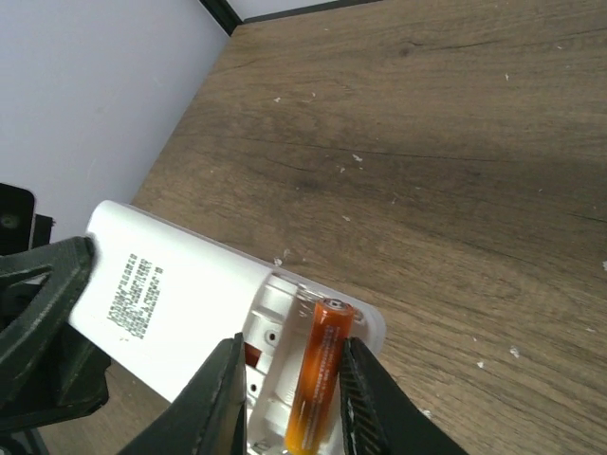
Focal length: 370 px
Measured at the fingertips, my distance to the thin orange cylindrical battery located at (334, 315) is 1.4 cm.
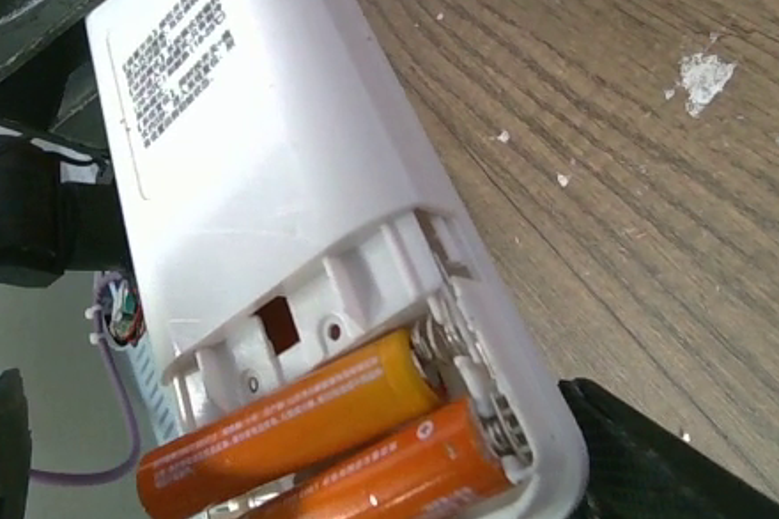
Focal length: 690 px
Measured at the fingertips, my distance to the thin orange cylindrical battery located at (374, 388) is 2.1 cm.
